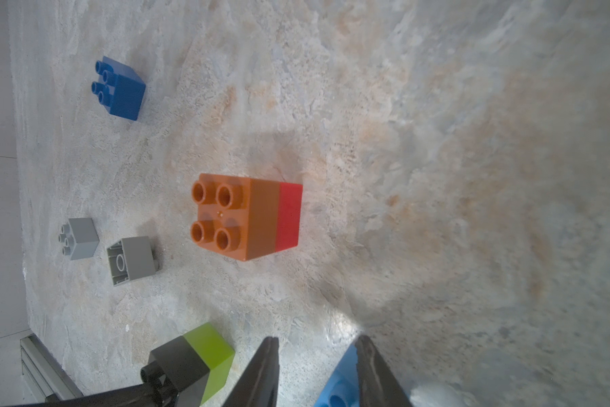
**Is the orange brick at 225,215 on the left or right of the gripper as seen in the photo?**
left

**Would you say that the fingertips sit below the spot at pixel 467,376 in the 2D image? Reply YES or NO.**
NO

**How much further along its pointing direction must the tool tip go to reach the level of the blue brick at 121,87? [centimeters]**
14.6

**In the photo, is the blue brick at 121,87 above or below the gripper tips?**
above

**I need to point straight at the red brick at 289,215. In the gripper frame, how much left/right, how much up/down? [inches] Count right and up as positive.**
[-0.6, 1.4]

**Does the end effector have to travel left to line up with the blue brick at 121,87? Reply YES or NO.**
YES

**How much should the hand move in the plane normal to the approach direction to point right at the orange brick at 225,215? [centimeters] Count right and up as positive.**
[-4.0, 4.3]

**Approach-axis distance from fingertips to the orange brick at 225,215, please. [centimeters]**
2.5

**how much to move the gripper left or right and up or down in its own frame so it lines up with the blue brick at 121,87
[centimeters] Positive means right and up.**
[-16.0, 9.1]

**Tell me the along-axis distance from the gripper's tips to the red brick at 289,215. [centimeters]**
4.0

